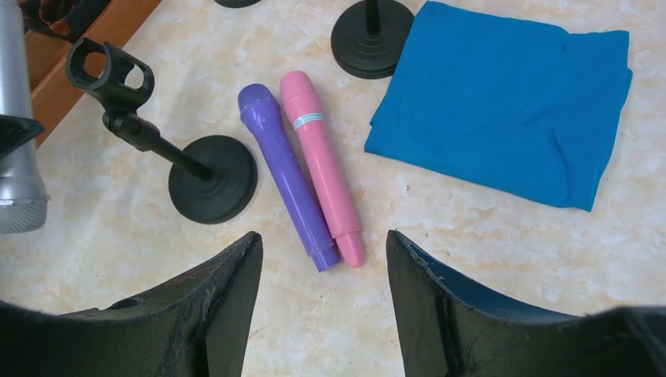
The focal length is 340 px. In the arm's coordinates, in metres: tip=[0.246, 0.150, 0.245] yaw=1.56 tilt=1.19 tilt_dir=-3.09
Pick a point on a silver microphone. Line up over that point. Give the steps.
Silver microphone: at (23, 196)
Where the gripper would land: (360, 275)
Offset right in the picture: about -0.297 m
Offset up in the picture: about 0.063 m
Picture right, in the arm's axes = (cos(yaw), sin(yaw)) = (cos(1.56), sin(1.56)) = (0.011, 1.000)
Picture up, in the arm's axes = (-sin(yaw), cos(yaw)) = (-1.000, 0.011)
Move = offset right * picture right + offset up * picture up = -0.297 * (0.011, 1.000) + 0.063 * (-1.000, 0.011) = (-0.066, -0.296) m
New position = tip + move = (0.246, 0.150) + (-0.066, -0.296) = (0.180, -0.146) m
Length of the move = sqrt((-0.066)^2 + (-0.296)^2) = 0.303 m
Lined up to begin with (within 0.02 m)? 0.303 >= 0.02, so no
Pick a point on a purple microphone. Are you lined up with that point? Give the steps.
Purple microphone: at (257, 102)
Where the gripper would land: (360, 275)
Offset right in the picture: about -0.109 m
Offset up in the picture: about 0.190 m
Picture right, in the arm's axes = (cos(yaw), sin(yaw)) = (cos(1.56), sin(1.56)) = (0.011, 1.000)
Picture up, in the arm's axes = (-sin(yaw), cos(yaw)) = (-1.000, 0.011)
Move = offset right * picture right + offset up * picture up = -0.109 * (0.011, 1.000) + 0.190 * (-1.000, 0.011) = (-0.191, -0.107) m
New position = tip + move = (0.246, 0.150) + (-0.191, -0.107) = (0.055, 0.043) m
Length of the move = sqrt((-0.191)^2 + (-0.107)^2) = 0.219 m
Lined up (within 0.02 m)? 0.219 >= 0.02, so no
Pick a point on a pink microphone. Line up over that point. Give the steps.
Pink microphone: at (301, 104)
Where the gripper would land: (360, 275)
Offset right in the picture: about -0.059 m
Offset up in the picture: about 0.187 m
Picture right, in the arm's axes = (cos(yaw), sin(yaw)) = (cos(1.56), sin(1.56)) = (0.011, 1.000)
Picture up, in the arm's axes = (-sin(yaw), cos(yaw)) = (-1.000, 0.011)
Move = offset right * picture right + offset up * picture up = -0.059 * (0.011, 1.000) + 0.187 * (-1.000, 0.011) = (-0.188, -0.057) m
New position = tip + move = (0.246, 0.150) + (-0.188, -0.057) = (0.058, 0.093) m
Length of the move = sqrt((-0.188)^2 + (-0.057)^2) = 0.196 m
Lined up to begin with (within 0.02 m)? 0.196 >= 0.02, so no
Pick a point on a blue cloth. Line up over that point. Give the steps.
Blue cloth: at (498, 113)
Where the gripper would land: (360, 275)
Offset right in the picture: about 0.157 m
Offset up in the picture: about 0.171 m
Picture right, in the arm's axes = (cos(yaw), sin(yaw)) = (cos(1.56), sin(1.56)) = (0.011, 1.000)
Picture up, in the arm's axes = (-sin(yaw), cos(yaw)) = (-1.000, 0.011)
Move = offset right * picture right + offset up * picture up = 0.157 * (0.011, 1.000) + 0.171 * (-1.000, 0.011) = (-0.169, 0.159) m
New position = tip + move = (0.246, 0.150) + (-0.169, 0.159) = (0.077, 0.309) m
Length of the move = sqrt((-0.169)^2 + 0.159^2) = 0.232 m
Lined up to begin with (within 0.02 m)? 0.232 >= 0.02, so no
